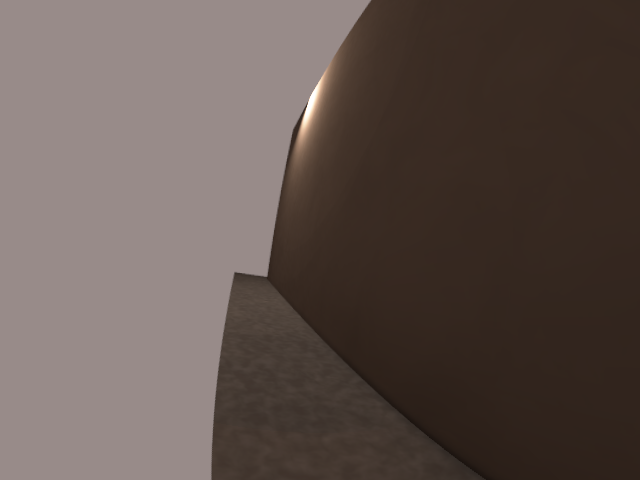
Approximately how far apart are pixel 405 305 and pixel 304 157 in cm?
227.6

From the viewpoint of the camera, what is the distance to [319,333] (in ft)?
4.52

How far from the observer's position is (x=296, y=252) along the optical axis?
223.9cm

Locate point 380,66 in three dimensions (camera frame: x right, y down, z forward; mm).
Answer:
(344, -986, 1124)

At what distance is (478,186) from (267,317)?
1489mm

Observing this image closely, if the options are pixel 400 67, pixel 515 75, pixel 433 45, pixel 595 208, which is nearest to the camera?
pixel 595 208

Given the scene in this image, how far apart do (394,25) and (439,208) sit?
1.20 metres

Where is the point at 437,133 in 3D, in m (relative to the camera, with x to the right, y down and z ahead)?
(0.381, -0.346, 0.683)

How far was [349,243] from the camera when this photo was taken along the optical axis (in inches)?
47.44

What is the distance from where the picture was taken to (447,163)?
635 mm

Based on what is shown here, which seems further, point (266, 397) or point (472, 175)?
point (266, 397)

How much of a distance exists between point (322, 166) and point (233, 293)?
1.43 metres

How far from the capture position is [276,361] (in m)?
0.93

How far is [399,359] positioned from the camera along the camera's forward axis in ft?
2.27

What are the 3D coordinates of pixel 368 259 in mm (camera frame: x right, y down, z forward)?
(201, 81, 1004)

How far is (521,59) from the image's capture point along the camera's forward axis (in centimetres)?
34.8

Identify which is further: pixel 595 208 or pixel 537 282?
pixel 537 282

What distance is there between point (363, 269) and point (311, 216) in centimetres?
100.5

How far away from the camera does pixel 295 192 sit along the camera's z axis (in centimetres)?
277.8

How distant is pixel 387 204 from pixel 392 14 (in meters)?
1.28

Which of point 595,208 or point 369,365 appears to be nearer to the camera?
point 595,208

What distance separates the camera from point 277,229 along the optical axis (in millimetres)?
3652

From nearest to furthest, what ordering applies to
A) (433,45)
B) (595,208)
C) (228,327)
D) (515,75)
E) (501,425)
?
(595,208), (501,425), (515,75), (433,45), (228,327)
